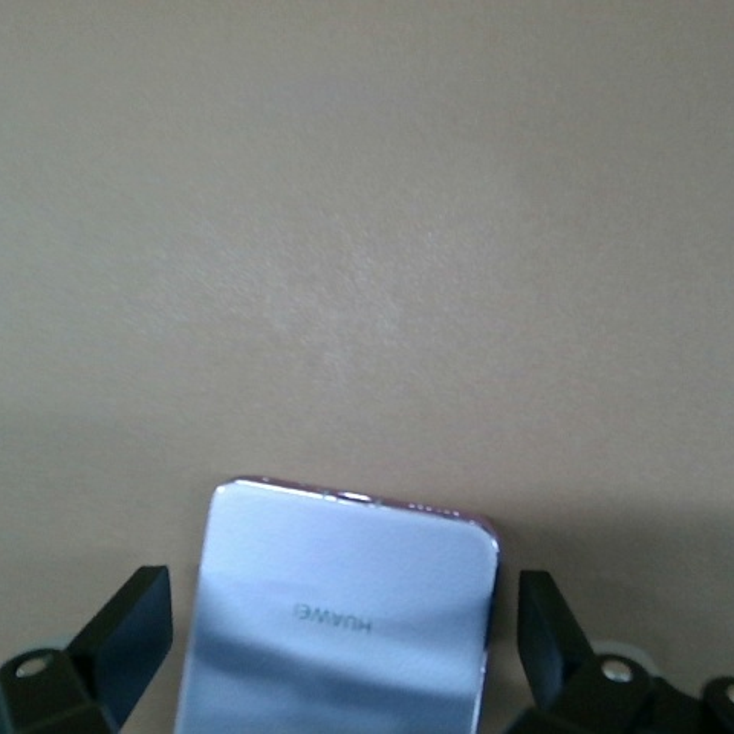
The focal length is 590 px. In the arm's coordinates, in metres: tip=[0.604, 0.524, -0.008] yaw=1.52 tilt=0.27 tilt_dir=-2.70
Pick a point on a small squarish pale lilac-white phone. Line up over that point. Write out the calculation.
Small squarish pale lilac-white phone: at (340, 627)
Going straight down, the gripper lands at: (350, 584)
Error right in the image ≈ -0.001 m
Error up in the image ≈ -0.009 m
Image right, in the arm's axes = (cos(yaw), sin(yaw)) = (cos(1.52), sin(1.52)) = (0.051, 0.999)
Image up, in the arm's axes = (-sin(yaw), cos(yaw)) = (-0.999, 0.051)
Move = error right × image right + error up × image up = -0.001 × (0.051, 0.999) + (-0.009) × (-0.999, 0.051) = (0.009, -0.001) m
Target = tip + move = (0.604, 0.524) + (0.009, -0.001) = (0.613, 0.523) m
Distance to move = √(0.009² + (-0.001)²) = 0.009 m
Lined up already (within 0.02 m)? 0.009 < 0.02, so yes
